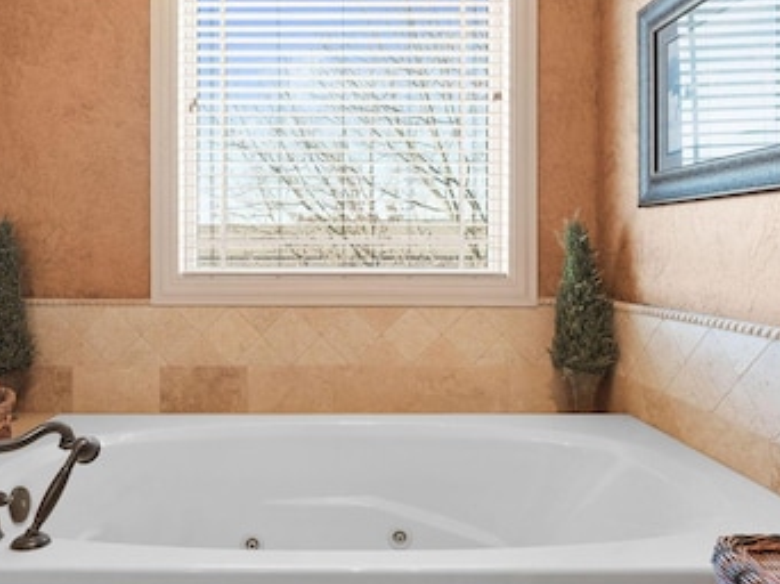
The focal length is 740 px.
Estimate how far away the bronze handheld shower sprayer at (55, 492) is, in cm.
130.1
